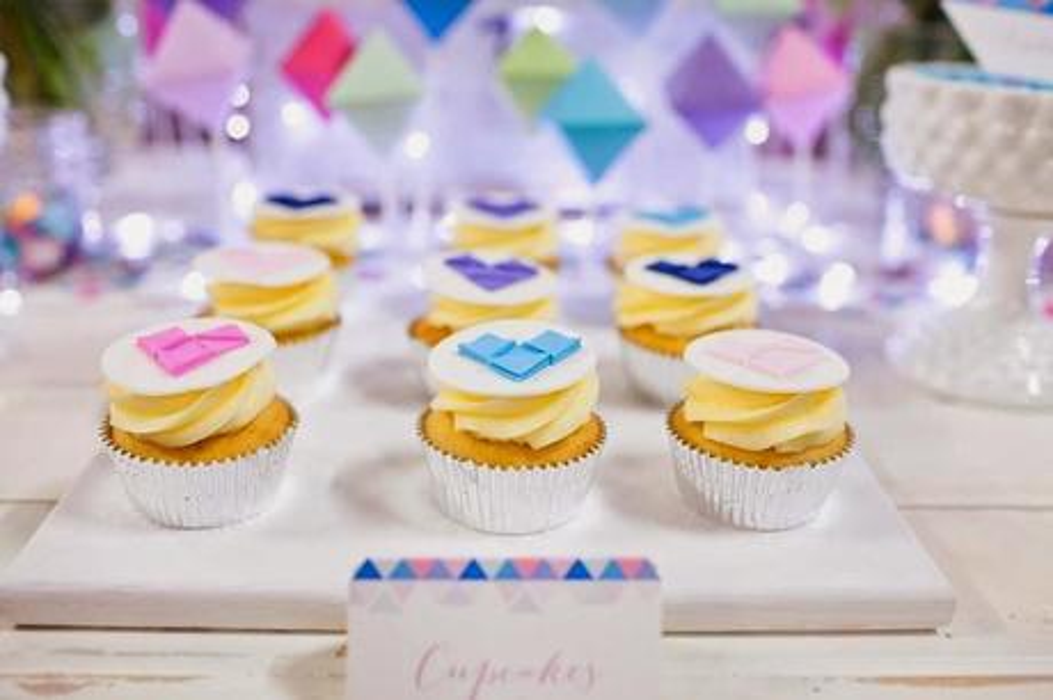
Q1. How much distance separates the camera from the silver foil cupcake liner at (202, 483)?
A1. Somewhere near 684 millimetres.

Q2. what depth is the swirl of frosting at (193, 410) at
A2. Roughly 678 millimetres.

Q3. How much distance separates the camera from the cupcake at (513, 426)?
A3. Close to 682 millimetres.

Q4. How far away from the viewer does the blue fondant geometric shape at (520, 353) sit?
A4. That's 706 millimetres.

Q5. Say how far the cupcake at (513, 426) is from the spot at (388, 362).
A5. Close to 189 millimetres.

Q6. Roughly how much farther back than the spot at (154, 358) is the spot at (388, 362)?
A6. by 164 millimetres

Q7. Estimate depth: the spot at (374, 440).
A7. Its depth is about 772 millimetres.

